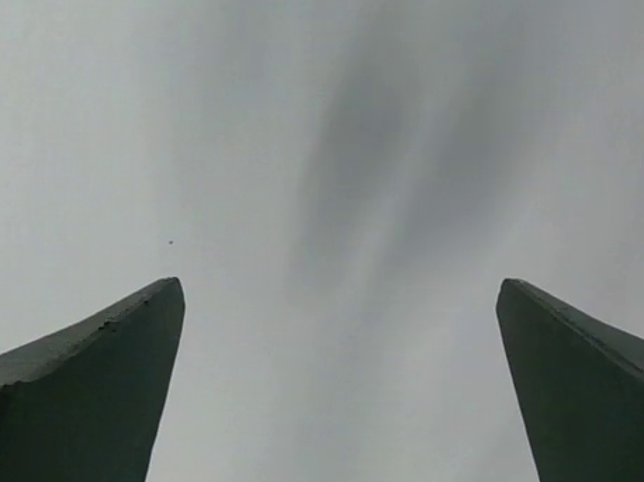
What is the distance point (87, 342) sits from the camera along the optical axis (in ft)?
0.326

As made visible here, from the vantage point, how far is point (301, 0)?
235mm

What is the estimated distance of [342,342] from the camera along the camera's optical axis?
0.273 metres

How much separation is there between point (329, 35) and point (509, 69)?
0.079m

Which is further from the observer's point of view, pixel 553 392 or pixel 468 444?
pixel 468 444

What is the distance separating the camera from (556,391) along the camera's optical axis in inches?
4.32

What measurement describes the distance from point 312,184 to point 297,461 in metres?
0.151

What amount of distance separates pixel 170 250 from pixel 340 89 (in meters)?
0.115

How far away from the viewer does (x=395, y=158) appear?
0.245 metres

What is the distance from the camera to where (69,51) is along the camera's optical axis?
0.261m

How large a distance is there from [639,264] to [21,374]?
0.244 m

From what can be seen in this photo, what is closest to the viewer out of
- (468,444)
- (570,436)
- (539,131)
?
(570,436)

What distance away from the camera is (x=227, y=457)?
0.306 m

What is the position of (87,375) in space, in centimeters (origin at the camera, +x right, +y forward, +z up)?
(-4.1, 9.8, -2.3)

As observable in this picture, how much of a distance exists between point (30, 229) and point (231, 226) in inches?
4.39

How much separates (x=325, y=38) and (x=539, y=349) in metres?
0.169

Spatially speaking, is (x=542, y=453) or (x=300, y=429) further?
(x=300, y=429)

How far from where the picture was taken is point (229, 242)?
10.59 inches

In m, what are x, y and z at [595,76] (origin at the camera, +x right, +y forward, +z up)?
(0.115, 0.221, 0.069)

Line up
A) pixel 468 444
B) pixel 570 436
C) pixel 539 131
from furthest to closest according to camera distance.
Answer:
pixel 468 444
pixel 539 131
pixel 570 436

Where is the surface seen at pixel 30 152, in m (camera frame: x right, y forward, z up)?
(-0.147, 0.279, 0.045)

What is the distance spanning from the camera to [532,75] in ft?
0.741
